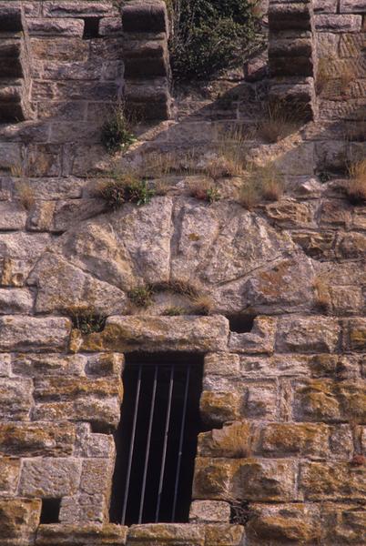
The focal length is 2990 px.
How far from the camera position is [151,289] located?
18.8m

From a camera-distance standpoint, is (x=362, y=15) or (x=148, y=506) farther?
(x=362, y=15)

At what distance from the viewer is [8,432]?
17344mm

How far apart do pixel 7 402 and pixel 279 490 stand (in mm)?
1929

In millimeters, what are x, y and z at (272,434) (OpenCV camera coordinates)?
(513, 924, 17125)

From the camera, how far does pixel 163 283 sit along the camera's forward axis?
18.8 m

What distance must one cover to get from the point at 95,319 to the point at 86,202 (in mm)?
1450

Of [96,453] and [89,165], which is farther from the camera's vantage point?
[89,165]

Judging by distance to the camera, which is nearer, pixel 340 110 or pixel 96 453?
pixel 96 453

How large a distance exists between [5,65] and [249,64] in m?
1.75

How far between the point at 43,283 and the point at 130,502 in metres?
1.84

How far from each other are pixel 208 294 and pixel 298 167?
168 cm

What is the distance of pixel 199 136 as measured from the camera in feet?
66.8

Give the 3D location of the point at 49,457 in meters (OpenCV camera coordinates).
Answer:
(-0.76, 1.05, 17.11)

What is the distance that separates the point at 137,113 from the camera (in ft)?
67.7

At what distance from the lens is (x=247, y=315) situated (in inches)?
727

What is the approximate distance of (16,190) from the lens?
20.0 meters

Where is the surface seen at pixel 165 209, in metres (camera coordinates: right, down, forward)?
(-0.12, -0.41, 19.55)

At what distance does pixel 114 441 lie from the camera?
17.5 meters

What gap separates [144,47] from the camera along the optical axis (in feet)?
67.3

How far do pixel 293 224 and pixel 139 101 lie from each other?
185cm
